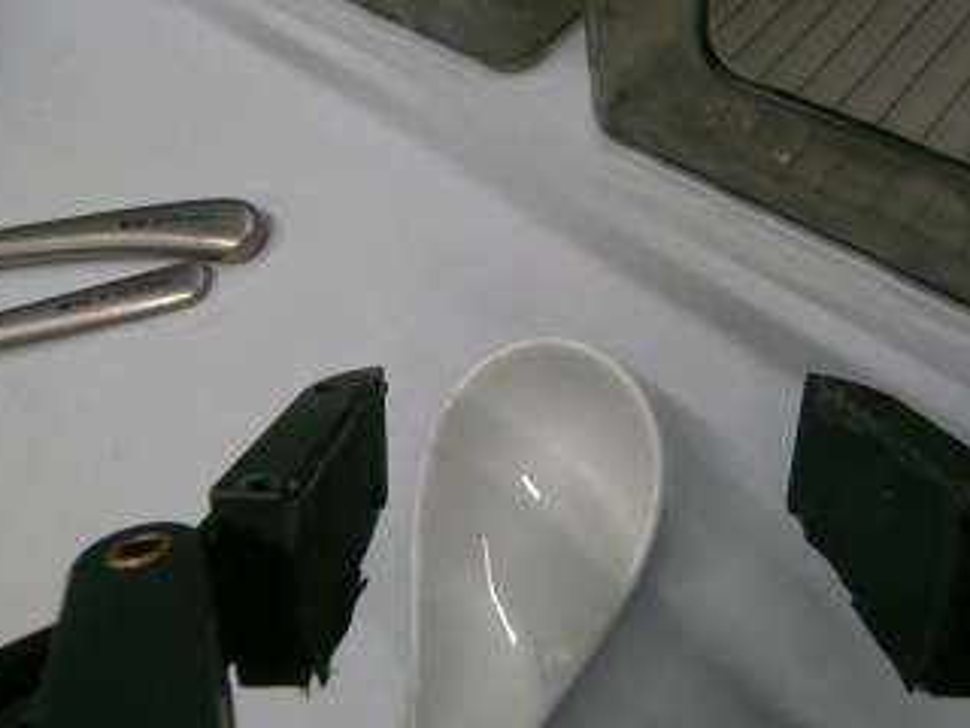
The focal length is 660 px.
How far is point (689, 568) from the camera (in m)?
0.114
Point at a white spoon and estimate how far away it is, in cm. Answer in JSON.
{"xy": [541, 492], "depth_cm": 11.5}
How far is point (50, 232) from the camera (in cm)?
18.0
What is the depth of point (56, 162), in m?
0.205
